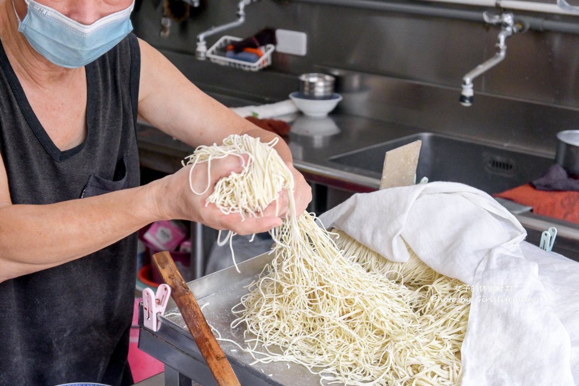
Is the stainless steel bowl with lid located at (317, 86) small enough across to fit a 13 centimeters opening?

yes

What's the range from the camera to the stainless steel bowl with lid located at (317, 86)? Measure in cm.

Somewhere near 268 centimeters.

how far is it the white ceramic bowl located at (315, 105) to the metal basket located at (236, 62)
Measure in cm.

About 29 centimeters.

